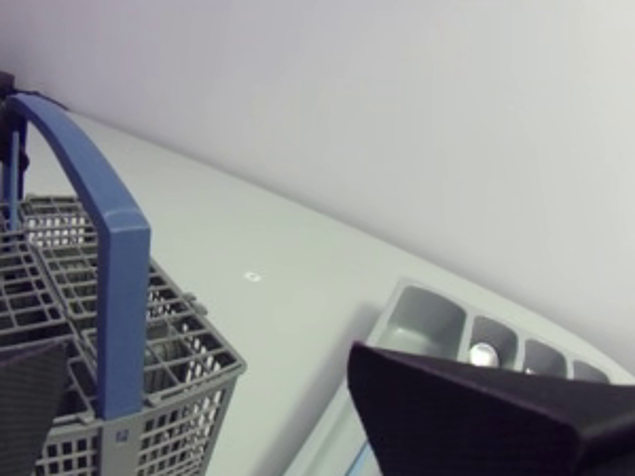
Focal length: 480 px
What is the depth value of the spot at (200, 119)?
Around 85.1 centimetres
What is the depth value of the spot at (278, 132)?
Around 79.9 centimetres
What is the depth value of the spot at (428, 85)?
Around 68.3 centimetres
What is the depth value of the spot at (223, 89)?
Around 81.5 centimetres
